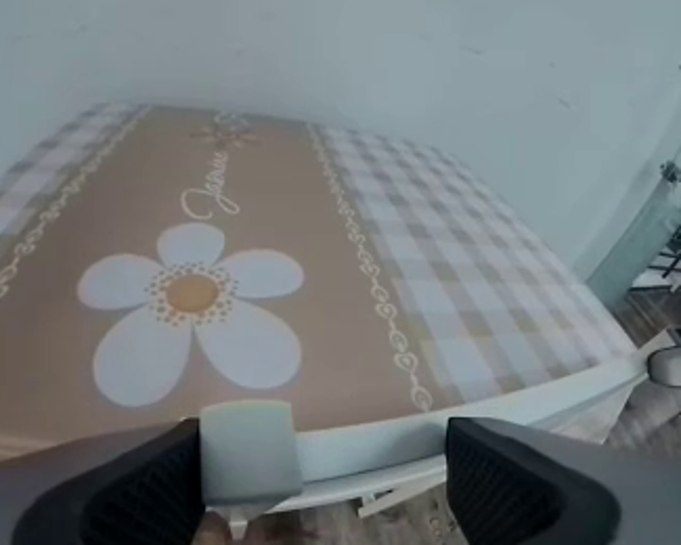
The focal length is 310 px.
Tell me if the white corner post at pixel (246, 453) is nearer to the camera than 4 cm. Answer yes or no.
no

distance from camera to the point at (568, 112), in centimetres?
approximately 82 cm

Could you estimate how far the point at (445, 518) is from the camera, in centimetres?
approximately 77 cm

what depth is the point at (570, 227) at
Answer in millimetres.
approximately 1223 mm

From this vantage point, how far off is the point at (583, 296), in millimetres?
approximately 388 mm

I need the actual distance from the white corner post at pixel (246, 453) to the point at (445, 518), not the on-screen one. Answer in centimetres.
approximately 101 cm

